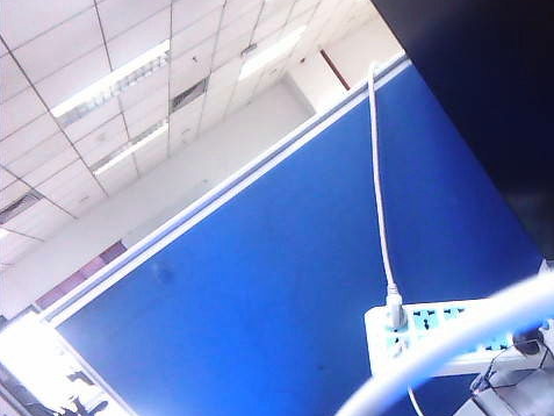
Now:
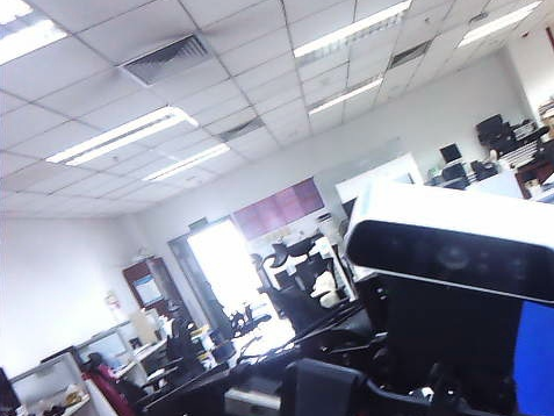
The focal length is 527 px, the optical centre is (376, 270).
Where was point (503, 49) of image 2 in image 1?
[285, 77]
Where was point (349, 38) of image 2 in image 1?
[113, 88]
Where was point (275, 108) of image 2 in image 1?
[51, 176]
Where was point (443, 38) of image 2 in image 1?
[219, 75]
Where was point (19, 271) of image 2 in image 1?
out of view
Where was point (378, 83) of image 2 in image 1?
[164, 128]
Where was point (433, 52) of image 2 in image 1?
[215, 90]
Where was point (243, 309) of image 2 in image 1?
[72, 405]
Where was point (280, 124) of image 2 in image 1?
[64, 193]
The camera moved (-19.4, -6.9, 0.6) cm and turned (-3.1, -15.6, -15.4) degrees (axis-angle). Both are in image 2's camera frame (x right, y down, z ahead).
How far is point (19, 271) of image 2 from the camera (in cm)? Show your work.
In image 1: out of view, so can't triangulate
Estimated depth ≈ 496.5 cm
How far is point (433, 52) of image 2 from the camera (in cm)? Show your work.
In image 1: (215, 90)
Lens distortion: small
With the camera's turn undone = (215, 90) rotated by (3.1, 15.6, 15.4) degrees = (416, 47)
Disparity in x = 416 - 433 = -17 px
Pixels from centre = 416 - 376 = 40 px
Depth = (focal length * move right - pixels from centre * move ahead) / disparity = (527 * (-19.4) - 40 * 0.6) / (-17) = (-10223.8 - 24) / (-17) = -10247.8 / (-17) = 602.8 cm
